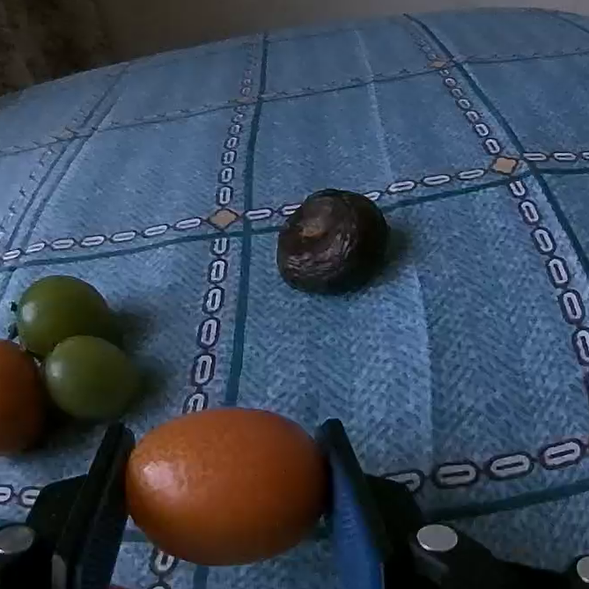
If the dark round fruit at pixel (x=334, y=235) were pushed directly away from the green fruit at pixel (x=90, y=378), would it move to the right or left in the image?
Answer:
right
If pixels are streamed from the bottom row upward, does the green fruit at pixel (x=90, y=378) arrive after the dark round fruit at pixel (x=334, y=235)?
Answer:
no
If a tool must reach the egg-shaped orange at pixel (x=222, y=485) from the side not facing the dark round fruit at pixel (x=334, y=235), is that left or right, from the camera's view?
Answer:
left
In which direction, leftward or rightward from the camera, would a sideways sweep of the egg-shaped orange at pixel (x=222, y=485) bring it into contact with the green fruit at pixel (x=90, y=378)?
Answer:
leftward
